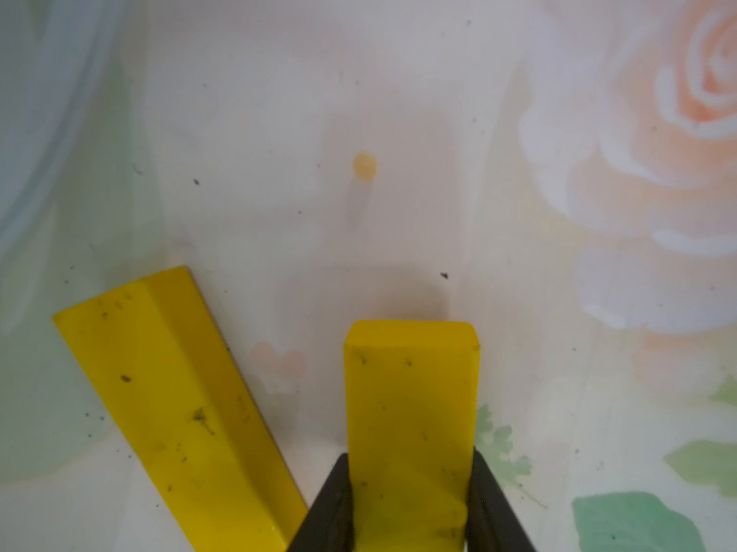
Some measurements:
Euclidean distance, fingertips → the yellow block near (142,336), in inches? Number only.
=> 3.1
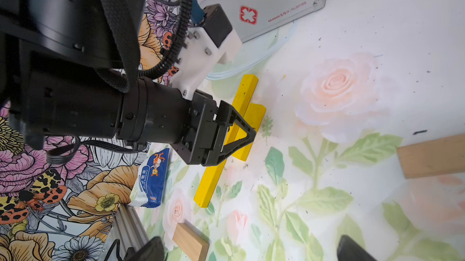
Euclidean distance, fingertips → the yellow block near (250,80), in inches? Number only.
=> 11.0
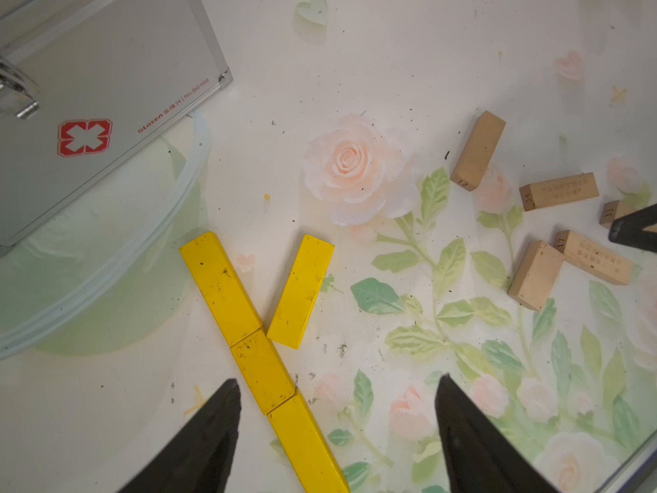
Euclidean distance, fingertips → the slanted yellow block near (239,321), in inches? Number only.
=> 6.5
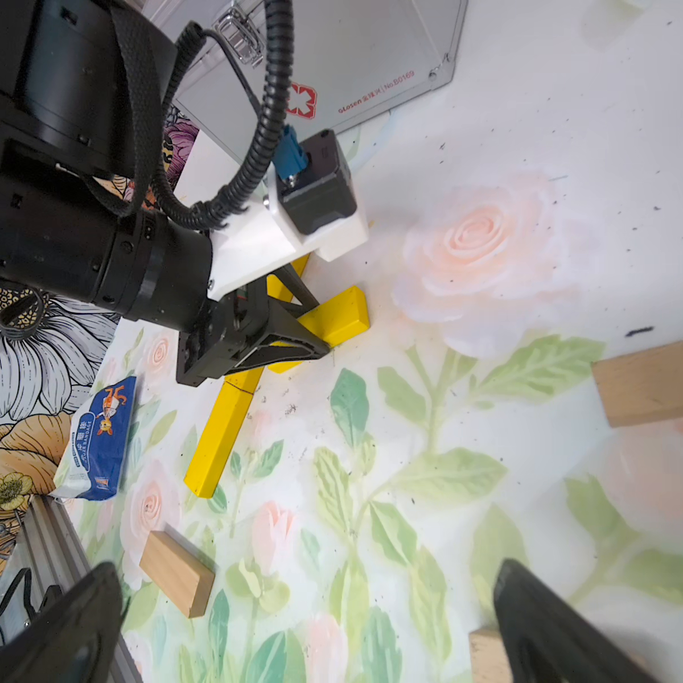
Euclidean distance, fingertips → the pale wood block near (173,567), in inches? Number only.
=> 10.5
